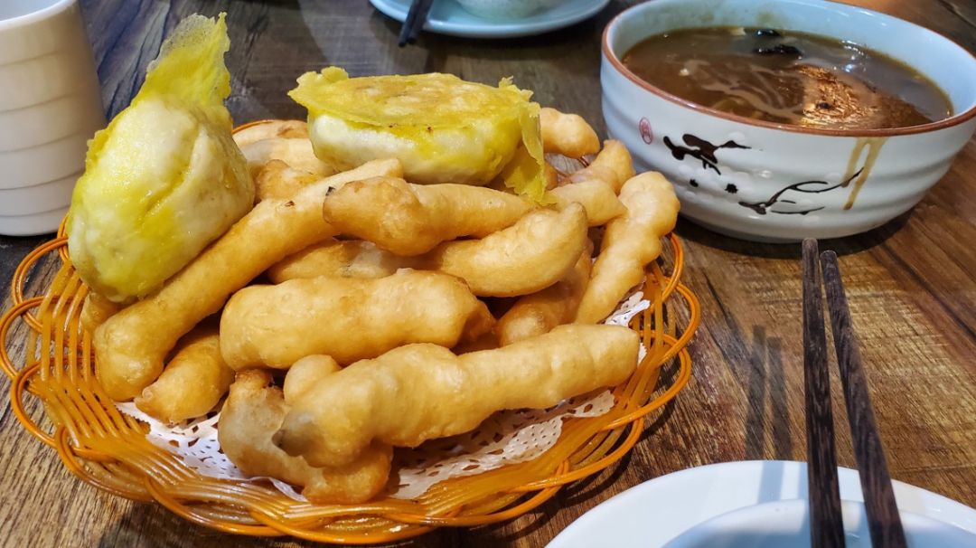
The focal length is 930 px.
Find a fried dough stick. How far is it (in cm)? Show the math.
Pixel: (450, 390)
Endpoints: (275, 437), (637, 343)
Span in the image = sqrt((637 - 275)^2 + (437 - 343)^2) = 374 px
Real span ≈ 11.8 cm
Distance = focal length * real span / span in the image = 930 * 11.8 / 374 = 29.3 cm
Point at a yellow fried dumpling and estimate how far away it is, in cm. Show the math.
Pixel: (162, 172)
Endpoints: (111, 299), (222, 15)
Span in the image = sqrt((222 - 111)^2 + (299 - 15)^2) = 305 px
Real span ≈ 10.2 cm
Distance = focal length * real span / span in the image = 930 * 10.2 / 305 = 31.1 cm
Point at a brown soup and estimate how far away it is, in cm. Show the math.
Pixel: (787, 77)
Endpoints: (625, 53), (951, 107)
Span in the image = sqrt((951 - 625)^2 + (107 - 53)^2) = 330 px
Real span ≈ 15.9 cm
Distance = focal length * real span / span in the image = 930 * 15.9 / 330 = 44.8 cm
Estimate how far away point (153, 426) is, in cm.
32.2
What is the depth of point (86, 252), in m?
0.310
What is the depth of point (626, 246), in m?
0.375
